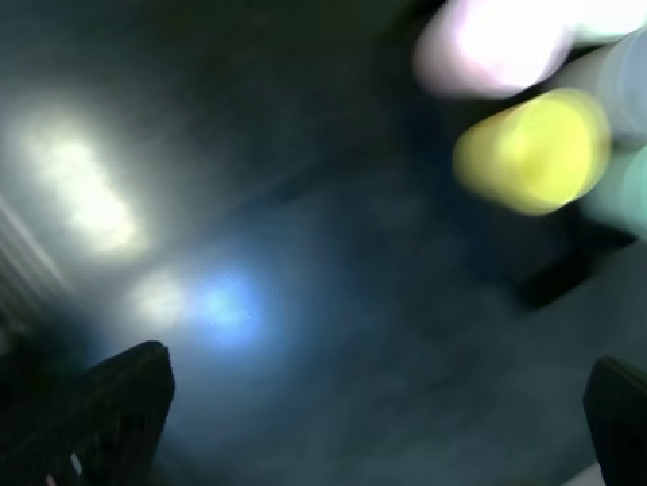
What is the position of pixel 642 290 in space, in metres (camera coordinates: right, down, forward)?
(0.319, 0.048, 0.411)

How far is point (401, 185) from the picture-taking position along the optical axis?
0.350 meters

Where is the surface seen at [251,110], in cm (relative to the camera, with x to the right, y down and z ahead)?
(-5.1, -9.6, 32.1)

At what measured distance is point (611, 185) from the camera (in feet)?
1.034

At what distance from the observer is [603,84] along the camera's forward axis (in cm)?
28.8

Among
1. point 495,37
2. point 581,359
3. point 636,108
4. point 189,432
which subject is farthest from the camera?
point 581,359

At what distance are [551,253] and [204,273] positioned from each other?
0.302 metres

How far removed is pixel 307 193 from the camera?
338 mm

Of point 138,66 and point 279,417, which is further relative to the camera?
point 279,417

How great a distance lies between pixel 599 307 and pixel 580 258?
57mm

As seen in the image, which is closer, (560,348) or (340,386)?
(340,386)

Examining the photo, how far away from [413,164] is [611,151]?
0.490ft

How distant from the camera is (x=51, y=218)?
1.012 feet

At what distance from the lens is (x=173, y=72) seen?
30.8 centimetres

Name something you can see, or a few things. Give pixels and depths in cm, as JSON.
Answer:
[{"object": "yellow cup", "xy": [530, 150], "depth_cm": 27.2}]

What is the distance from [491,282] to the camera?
1.244 ft

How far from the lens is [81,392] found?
0.080 metres

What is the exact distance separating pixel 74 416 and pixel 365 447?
353mm
